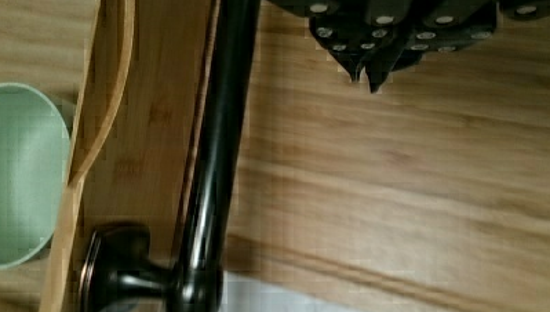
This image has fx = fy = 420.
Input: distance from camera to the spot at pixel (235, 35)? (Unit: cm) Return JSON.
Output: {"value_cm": 22.6}
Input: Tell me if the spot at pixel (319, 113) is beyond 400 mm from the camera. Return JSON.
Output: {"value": false}
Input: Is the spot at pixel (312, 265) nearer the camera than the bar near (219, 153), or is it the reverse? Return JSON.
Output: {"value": "bar near (219, 153)"}
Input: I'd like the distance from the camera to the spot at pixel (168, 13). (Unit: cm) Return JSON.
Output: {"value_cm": 26.1}
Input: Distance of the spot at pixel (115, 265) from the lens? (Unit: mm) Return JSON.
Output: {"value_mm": 218}
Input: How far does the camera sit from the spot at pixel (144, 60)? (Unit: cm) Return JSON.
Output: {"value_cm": 24.3}
